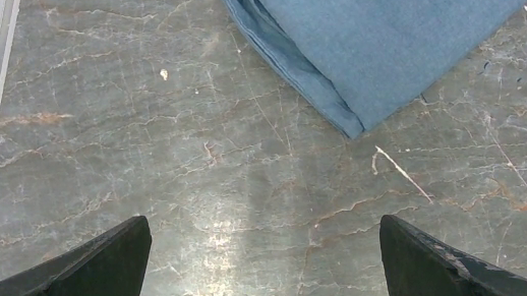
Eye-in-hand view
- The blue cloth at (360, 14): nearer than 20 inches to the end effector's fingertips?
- yes
